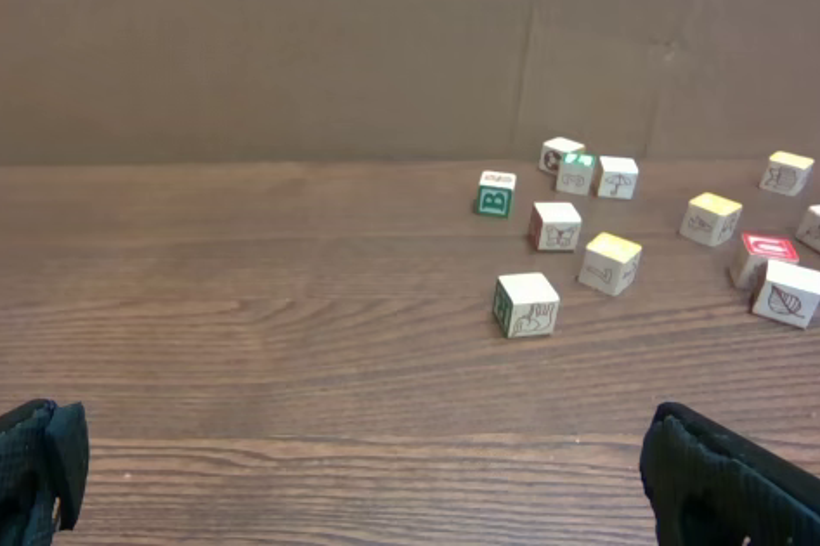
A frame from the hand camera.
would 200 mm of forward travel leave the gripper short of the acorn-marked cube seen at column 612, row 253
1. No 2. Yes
2.
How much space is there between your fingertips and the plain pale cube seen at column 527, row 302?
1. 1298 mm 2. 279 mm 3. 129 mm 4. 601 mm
2.
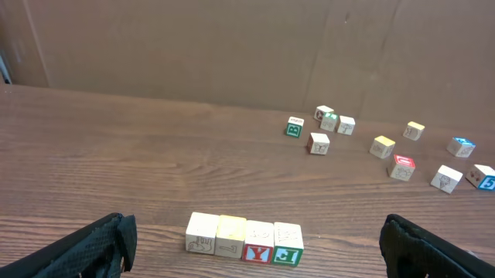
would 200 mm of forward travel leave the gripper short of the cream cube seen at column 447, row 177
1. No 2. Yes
2.
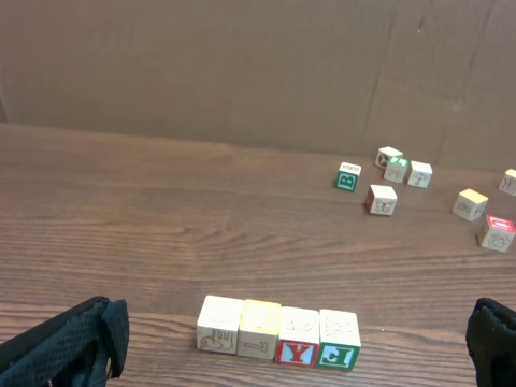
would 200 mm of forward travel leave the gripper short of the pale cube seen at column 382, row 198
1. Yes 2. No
1.
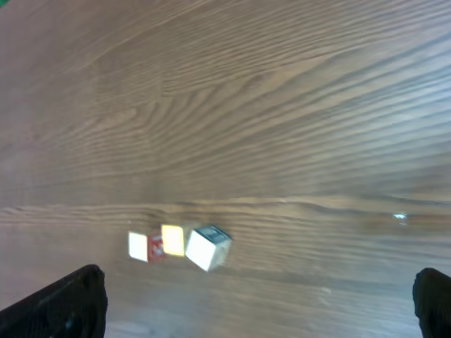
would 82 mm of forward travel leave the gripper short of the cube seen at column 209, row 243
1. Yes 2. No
1.
